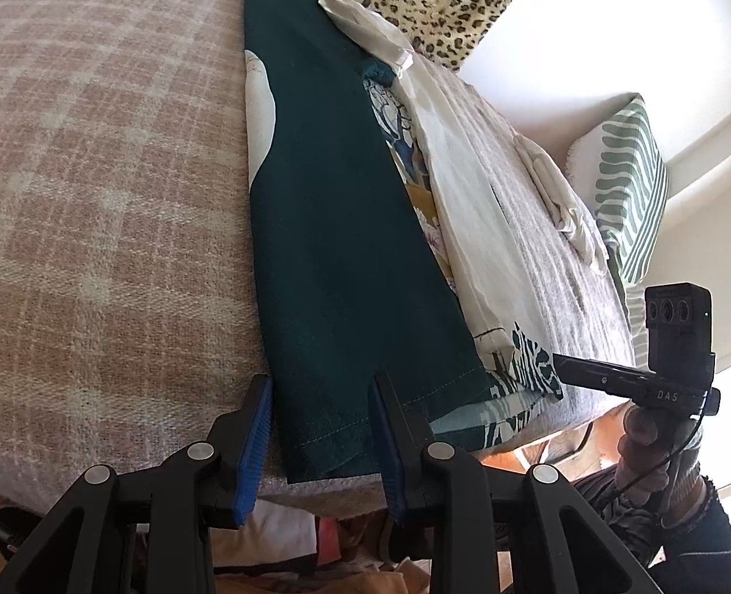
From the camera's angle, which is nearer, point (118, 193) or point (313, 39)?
point (118, 193)

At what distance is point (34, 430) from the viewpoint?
6.5 cm

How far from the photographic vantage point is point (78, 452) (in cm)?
7.3

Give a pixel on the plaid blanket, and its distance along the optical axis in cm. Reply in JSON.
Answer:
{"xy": [72, 171], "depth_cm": 9.9}

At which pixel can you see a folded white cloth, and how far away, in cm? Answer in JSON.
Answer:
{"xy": [559, 194], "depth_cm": 50.0}

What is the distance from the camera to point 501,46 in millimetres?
580

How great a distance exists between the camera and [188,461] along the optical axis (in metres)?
0.066

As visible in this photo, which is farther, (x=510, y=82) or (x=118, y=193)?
(x=510, y=82)

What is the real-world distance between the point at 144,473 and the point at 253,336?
7.1 cm

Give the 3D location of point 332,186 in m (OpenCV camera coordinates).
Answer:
(-0.017, -0.058, 0.178)

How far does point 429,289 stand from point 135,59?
0.725 ft

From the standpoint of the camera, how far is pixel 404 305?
0.566 ft

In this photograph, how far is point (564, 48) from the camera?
54.2 centimetres

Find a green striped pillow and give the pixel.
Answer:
[627, 188]

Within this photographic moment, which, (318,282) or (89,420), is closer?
(89,420)

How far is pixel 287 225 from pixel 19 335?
11.7 cm

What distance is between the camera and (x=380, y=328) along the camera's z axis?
15.8cm

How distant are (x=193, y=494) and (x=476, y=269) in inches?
8.22

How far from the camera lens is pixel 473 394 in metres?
0.172

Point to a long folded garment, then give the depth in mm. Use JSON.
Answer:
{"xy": [342, 234], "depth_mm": 168}

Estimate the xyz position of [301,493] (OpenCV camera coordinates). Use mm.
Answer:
(-23, 77, 122)
